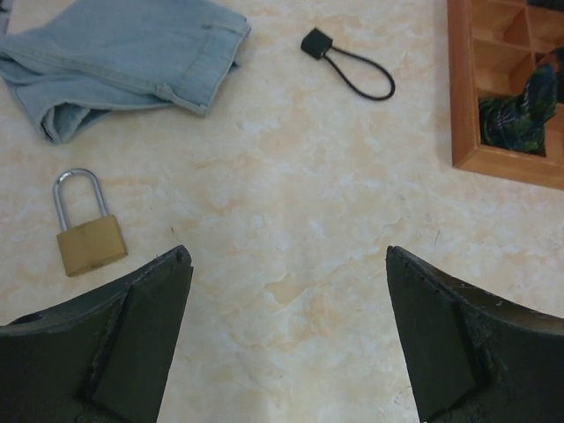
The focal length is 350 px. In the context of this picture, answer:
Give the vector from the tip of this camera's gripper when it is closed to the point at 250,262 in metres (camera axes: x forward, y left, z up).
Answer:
(0.212, 0.038, -0.033)

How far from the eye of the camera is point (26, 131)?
1.269ft

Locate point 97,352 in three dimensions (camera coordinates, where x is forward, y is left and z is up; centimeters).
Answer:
(7.8, 4.3, -3.2)

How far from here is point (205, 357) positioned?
1.065ft

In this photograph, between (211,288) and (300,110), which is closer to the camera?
(211,288)

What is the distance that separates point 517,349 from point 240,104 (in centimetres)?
41.2

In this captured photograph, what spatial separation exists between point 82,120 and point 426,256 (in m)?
0.42

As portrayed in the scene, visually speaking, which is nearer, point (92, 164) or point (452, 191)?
point (92, 164)

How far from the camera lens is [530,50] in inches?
17.60

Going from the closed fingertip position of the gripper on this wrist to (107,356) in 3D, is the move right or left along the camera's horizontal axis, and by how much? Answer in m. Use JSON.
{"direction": "left", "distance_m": 0.044}

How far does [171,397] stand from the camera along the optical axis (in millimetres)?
310

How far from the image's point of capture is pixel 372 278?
1.207 ft

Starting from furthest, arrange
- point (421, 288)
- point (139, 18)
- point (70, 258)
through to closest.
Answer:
1. point (139, 18)
2. point (70, 258)
3. point (421, 288)

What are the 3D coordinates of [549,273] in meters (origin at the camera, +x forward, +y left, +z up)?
(0.390, -0.301, -0.071)

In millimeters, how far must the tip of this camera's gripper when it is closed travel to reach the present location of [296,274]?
217

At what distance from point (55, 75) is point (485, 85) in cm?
54.2

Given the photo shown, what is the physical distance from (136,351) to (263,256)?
0.878ft

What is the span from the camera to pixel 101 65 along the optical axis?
0.37 metres

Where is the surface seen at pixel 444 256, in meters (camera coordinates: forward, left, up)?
(0.384, -0.177, -0.050)

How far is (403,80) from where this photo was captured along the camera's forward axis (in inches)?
18.48

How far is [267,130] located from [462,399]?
371mm

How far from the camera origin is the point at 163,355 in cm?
11.8

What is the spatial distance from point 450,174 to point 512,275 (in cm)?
13.5

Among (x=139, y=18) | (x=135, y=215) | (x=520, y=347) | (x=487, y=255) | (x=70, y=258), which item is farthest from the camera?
(x=139, y=18)

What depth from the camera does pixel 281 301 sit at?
0.35 m

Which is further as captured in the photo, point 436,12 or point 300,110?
point 436,12

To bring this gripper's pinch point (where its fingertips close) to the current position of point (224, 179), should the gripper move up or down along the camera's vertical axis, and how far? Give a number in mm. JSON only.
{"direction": "up", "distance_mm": 56}
